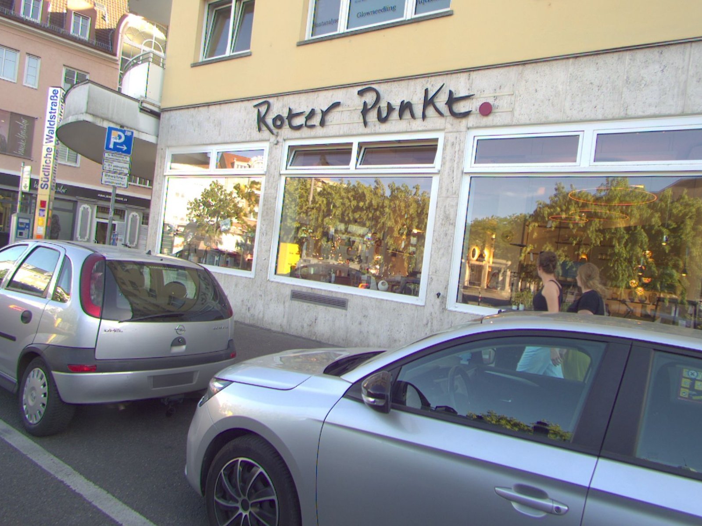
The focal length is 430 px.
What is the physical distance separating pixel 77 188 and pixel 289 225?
836 inches

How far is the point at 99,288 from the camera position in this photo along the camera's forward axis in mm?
3521

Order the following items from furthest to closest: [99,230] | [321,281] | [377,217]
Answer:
[99,230] > [377,217] > [321,281]

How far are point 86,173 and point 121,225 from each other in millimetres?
3164

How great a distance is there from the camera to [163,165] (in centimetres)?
1036

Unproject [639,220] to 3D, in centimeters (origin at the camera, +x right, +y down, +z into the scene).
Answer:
(834, -119, 1220)

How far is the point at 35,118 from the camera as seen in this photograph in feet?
76.8

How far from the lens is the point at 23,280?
12.5 ft

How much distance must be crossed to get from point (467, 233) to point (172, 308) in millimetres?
4420

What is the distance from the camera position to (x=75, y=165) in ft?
80.7

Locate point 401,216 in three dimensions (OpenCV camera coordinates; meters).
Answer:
(1.46, -1.28, 12.50)

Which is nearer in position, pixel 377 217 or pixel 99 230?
pixel 377 217

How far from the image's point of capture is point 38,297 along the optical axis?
363 cm

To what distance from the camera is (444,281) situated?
6389 mm

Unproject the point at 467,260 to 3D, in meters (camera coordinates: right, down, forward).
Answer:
(1.79, -0.04, 6.57)

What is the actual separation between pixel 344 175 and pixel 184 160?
509 centimetres

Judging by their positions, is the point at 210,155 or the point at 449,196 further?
the point at 210,155

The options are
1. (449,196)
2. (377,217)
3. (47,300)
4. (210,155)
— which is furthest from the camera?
(377,217)

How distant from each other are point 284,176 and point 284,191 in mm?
286

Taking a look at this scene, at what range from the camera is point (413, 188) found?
41.9ft

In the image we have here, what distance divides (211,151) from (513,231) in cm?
755

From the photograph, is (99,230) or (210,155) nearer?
(210,155)

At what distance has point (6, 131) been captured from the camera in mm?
22774
